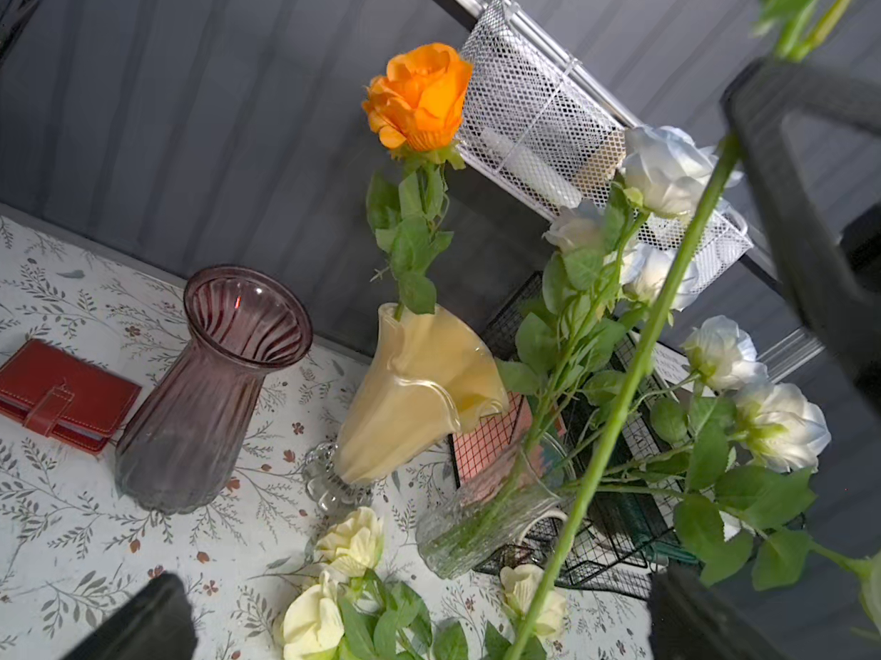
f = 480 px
Question: If the left and right halves of the photo were swapped, would the red wallet end up in the right half?
[1] no [2] yes
Answer: [2] yes

Question: On a mirror-reversed display of this view, which side of the red wallet would the orange rose near x=414, y=105 show up on, left or right?
[1] right [2] left
Answer: [2] left

Question: In OpenGL-style texture coordinates with v = 0 at the bottom of the image, which has the smaller v, the red wallet or the orange rose near x=414, y=105?
[1] the red wallet [2] the orange rose
Answer: [1] the red wallet

